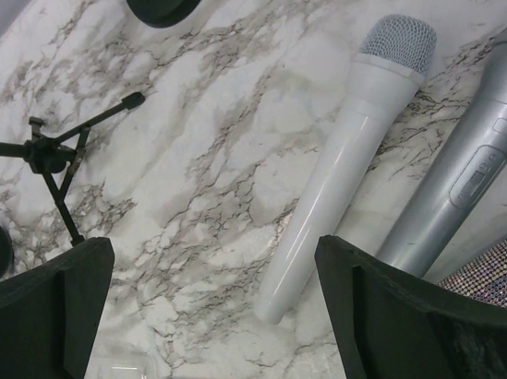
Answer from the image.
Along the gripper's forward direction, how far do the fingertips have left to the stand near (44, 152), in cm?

The stand near (44, 152): 20.0 centimetres.

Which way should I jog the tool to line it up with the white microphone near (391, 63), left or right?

For the white microphone near (391, 63), it's right.

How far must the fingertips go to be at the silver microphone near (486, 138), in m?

About 0.167 metres straight-line.

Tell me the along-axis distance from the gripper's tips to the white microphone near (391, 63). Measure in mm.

118 millimetres more.

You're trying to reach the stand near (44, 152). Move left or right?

My answer: left.

